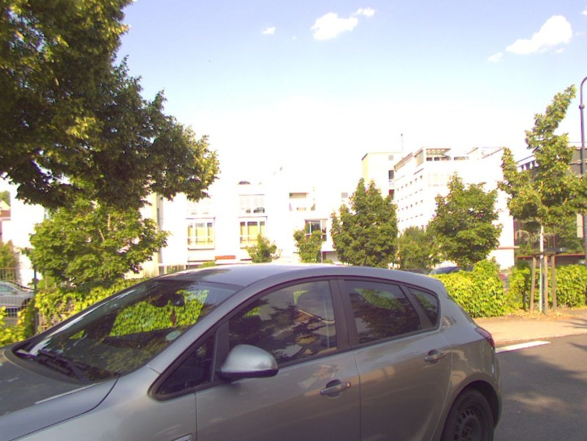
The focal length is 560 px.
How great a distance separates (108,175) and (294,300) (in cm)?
639

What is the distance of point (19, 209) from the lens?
7057 cm

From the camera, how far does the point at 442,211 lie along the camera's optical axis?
27.1 m

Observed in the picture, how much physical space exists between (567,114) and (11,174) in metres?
13.1

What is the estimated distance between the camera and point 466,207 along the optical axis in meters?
26.0

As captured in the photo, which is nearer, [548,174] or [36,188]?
[36,188]

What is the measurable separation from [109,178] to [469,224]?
20.8m

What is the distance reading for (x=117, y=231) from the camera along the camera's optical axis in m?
18.2

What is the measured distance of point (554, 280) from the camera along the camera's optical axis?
53.1 ft

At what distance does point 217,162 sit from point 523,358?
5.83 m

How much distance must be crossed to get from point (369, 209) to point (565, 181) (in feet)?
62.8

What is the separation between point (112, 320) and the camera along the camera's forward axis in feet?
11.6

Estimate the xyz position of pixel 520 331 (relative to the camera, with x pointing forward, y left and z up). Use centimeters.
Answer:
(1140, -454, -215)

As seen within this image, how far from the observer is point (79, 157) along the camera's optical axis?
934cm

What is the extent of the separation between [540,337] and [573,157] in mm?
5673

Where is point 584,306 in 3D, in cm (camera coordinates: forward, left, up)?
(1667, -845, -245)

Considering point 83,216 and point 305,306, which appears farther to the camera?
point 83,216

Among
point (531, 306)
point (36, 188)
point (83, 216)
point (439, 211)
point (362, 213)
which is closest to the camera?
point (36, 188)

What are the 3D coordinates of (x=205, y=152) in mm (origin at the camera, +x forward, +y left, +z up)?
(10090, 1568, 1165)

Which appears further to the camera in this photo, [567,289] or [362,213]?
[362,213]

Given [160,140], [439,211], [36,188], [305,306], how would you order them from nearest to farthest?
[305,306] → [36,188] → [160,140] → [439,211]

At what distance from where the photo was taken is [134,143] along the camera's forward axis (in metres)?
9.15

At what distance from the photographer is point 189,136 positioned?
32.8 ft
